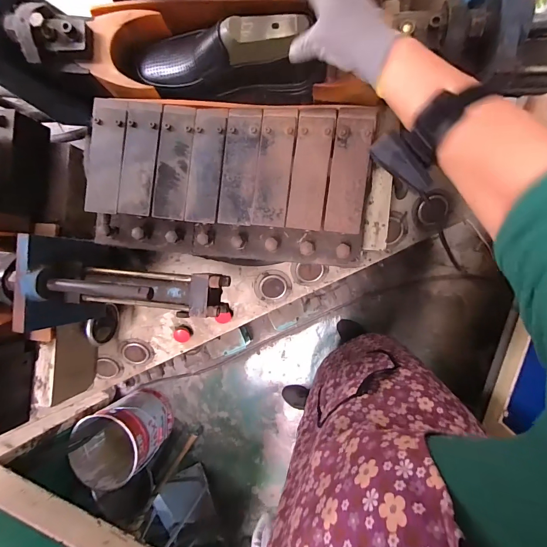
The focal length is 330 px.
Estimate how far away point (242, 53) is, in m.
0.443
